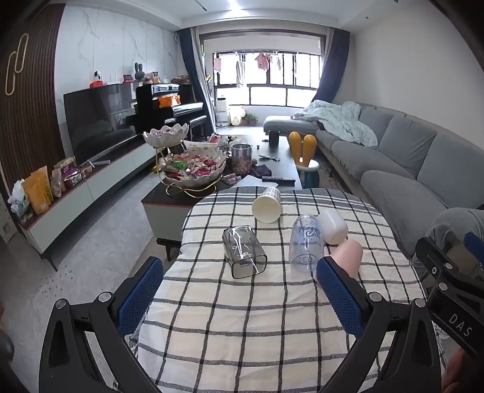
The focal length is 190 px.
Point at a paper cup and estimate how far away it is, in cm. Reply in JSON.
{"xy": [266, 208], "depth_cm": 46.7}
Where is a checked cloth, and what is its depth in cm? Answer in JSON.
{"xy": [214, 332], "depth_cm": 25.0}
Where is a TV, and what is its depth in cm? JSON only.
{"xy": [96, 112], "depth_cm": 132.5}
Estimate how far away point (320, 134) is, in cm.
207.4
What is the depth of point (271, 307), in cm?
28.9
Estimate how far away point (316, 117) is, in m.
2.245
